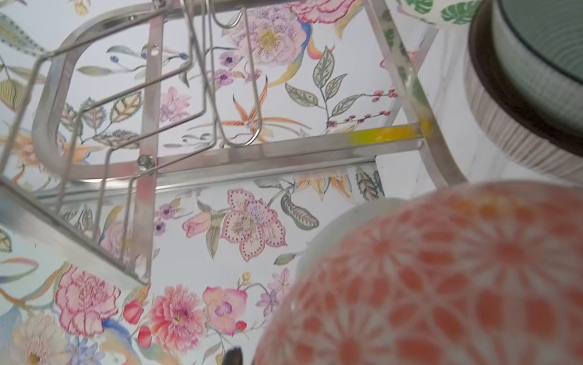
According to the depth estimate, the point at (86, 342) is 666 mm from the camera.
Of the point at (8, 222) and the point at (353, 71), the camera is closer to the point at (8, 222).
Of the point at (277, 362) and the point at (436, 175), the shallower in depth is the point at (277, 362).
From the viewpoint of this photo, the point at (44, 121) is 215 mm away.
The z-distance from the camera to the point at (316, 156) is 214 mm.
